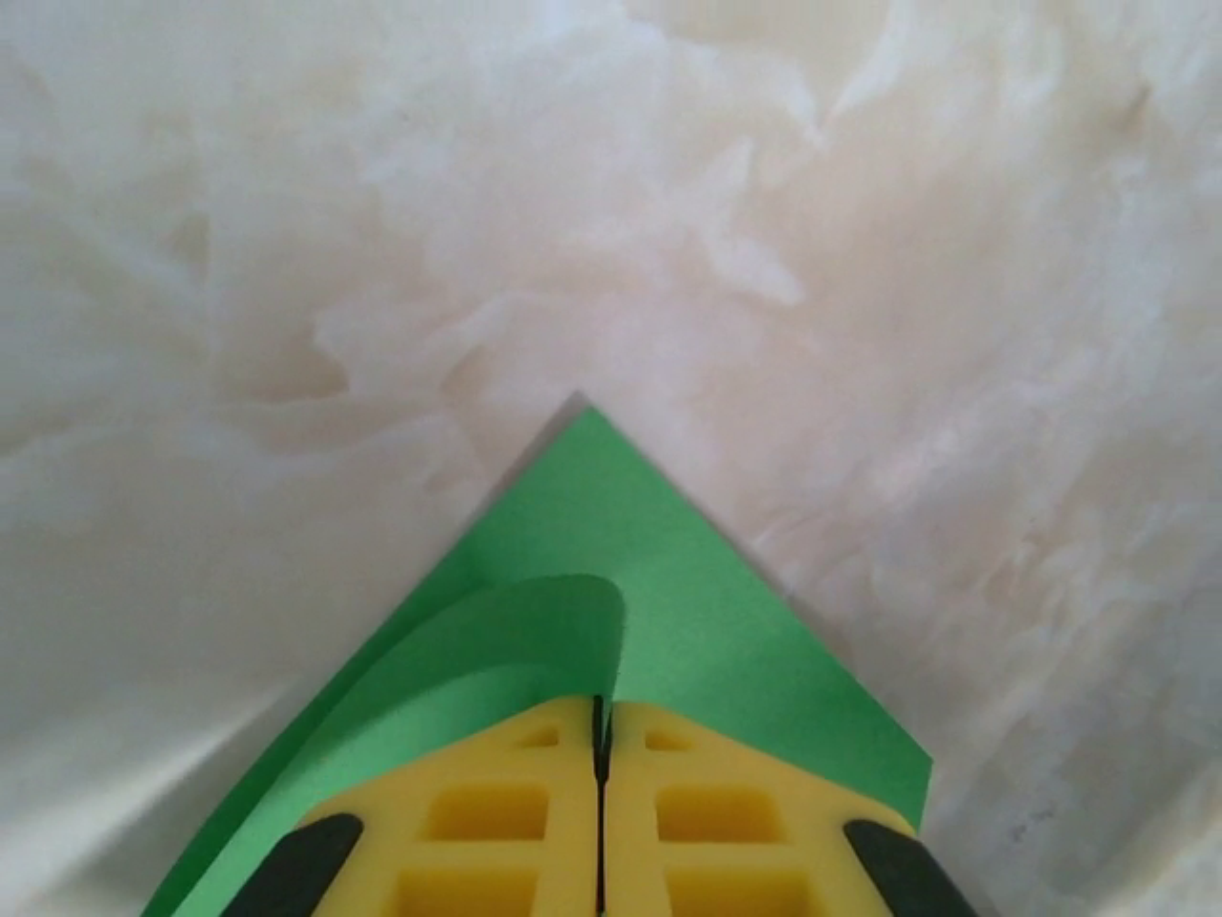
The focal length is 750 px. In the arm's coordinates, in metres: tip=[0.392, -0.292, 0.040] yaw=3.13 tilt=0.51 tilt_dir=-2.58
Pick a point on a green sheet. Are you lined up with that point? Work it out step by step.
Green sheet: at (592, 583)
Where the gripper would land: (549, 674)
Error right in the image ≈ 0.008 m
Error up in the image ≈ 0.012 m
Image right, in the arm's axes = (cos(yaw), sin(yaw)) = (cos(3.13), sin(3.13)) = (-1.000, 0.012)
Image up, in the arm's axes = (-sin(yaw), cos(yaw)) = (-0.012, -1.000)
Move = error right × image right + error up × image up = 0.008 × (-1.000, 0.012) + 0.012 × (-0.012, -1.000) = (-0.008, -0.012) m
Goal = tip + move = (0.392, -0.292) + (-0.008, -0.012) = (0.384, -0.304) m
Distance to move = √((-0.008)² + (-0.012)²) = 0.014 m
Lined up (within 0.02 m)? 0.014 < 0.02, so yes
